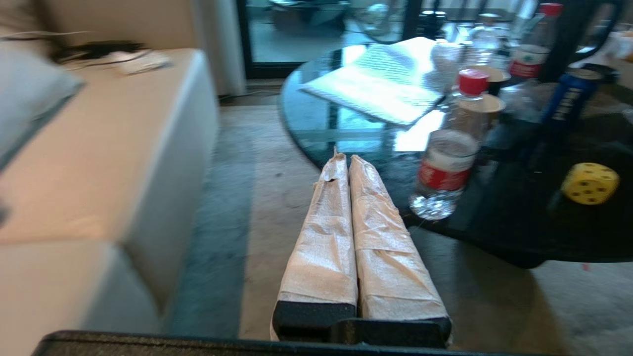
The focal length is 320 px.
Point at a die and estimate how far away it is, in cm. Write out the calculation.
Location: (590, 183)
Opposite edges: (580, 204), (600, 164)
Span in pixels = √((600 − 580)² + (204 − 164)²) = 45 px
True span ≈ 6.9 cm
Depth = focal length × true span / span in pixels = 320 × 6.9 / 45 = 49.1 cm
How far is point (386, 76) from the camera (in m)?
0.88
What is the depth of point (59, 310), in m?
0.38
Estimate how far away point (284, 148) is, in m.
1.38
